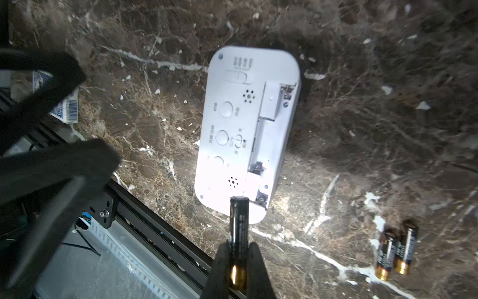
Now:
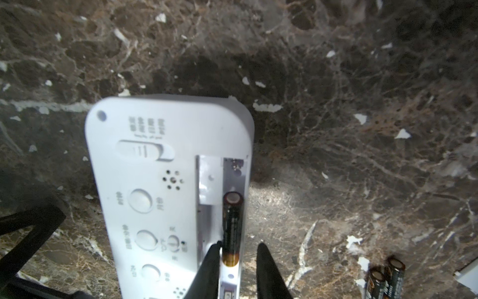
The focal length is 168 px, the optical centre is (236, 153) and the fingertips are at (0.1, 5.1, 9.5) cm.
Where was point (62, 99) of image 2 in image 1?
[184, 62]
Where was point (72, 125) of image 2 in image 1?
[185, 78]
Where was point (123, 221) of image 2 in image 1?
[212, 122]
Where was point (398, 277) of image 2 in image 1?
[411, 236]
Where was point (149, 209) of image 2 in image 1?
[230, 115]
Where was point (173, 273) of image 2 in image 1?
[232, 164]
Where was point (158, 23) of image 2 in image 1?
[253, 18]
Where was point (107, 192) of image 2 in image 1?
[209, 102]
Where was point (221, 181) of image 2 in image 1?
[276, 101]
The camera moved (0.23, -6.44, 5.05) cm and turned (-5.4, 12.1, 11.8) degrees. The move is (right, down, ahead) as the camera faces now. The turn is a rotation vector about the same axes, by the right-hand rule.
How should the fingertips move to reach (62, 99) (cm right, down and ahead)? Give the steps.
Same point in image 1: (184, 62)
Lens distortion: small, but non-square pixels can throw off triangulation
Depth: about 12.0 cm
Right of the camera: about -12.5 cm
Down from the camera: about -3.6 cm
From the fingertips = (right, down, depth) - fingertips = (-12.5, -3.6, 12.0) - (0.1, 5.1, 9.5) = (-12.6, -8.7, 2.5) cm
Would closing now pinch that exact spot? no
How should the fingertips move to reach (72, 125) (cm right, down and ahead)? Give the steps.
Same point in image 1: (185, 78)
Lens distortion: small, but non-square pixels can throw off triangulation
Depth: about 12.5 cm
Right of the camera = (x - centre x) * depth / focal length = (72 - 236) * 12.5 / 168 = -12.2 cm
Down from the camera = (y - centre y) * depth / focal length = (125 - 153) * 12.5 / 168 = -2.1 cm
From the fingertips = (right, down, depth) - fingertips = (-12.2, -2.1, 12.5) - (0.1, 5.1, 9.5) = (-12.3, -7.2, 3.0) cm
Would closing now pinch that exact spot? no
